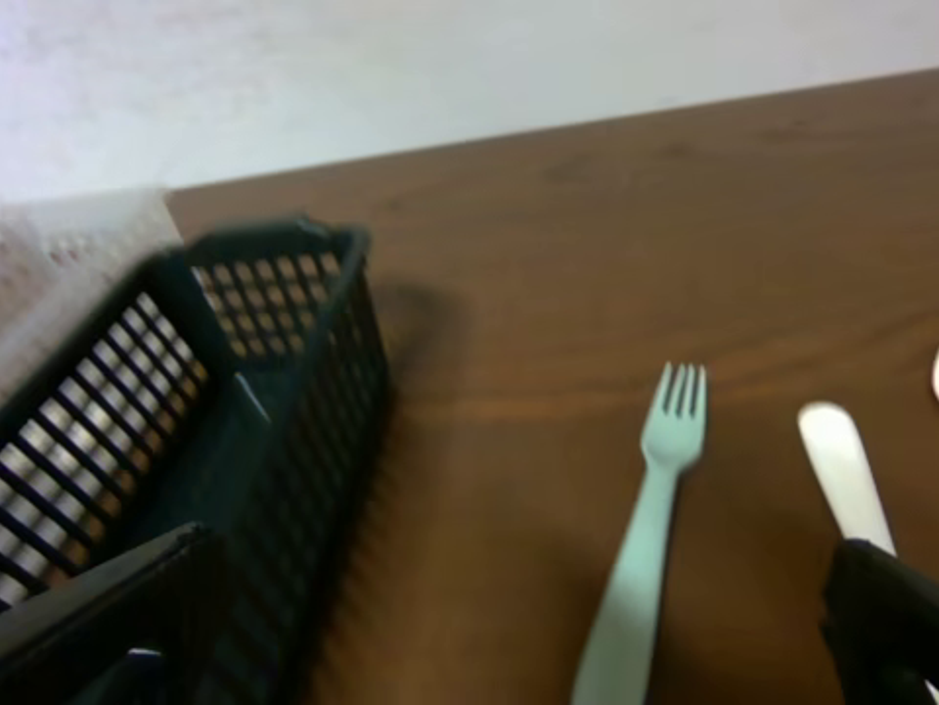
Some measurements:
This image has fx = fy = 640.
### If the camera panned right, would the black container located at <196, 414>'s distance from the centre of the view grow?
yes

### If a grasp were aimed at the exact centre of this view, on which side of the black container located at <196, 414> would the gripper close, left or right?
right

